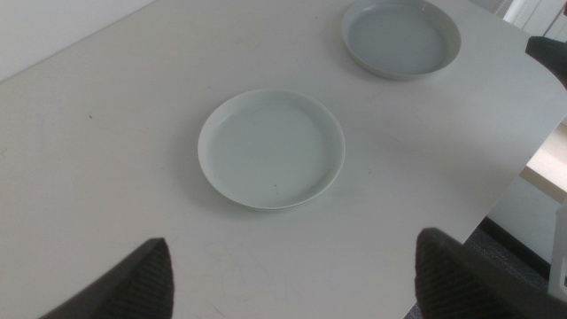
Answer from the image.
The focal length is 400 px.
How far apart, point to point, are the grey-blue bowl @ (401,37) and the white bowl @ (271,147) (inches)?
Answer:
Roughly 12.1 in
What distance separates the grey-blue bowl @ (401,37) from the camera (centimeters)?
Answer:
Roughly 66.3 cm
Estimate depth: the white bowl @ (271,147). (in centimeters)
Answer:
Roughly 53.5 cm
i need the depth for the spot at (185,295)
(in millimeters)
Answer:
Roughly 429 mm
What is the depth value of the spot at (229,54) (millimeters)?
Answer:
Roughly 647 mm
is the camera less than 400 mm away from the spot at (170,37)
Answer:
No
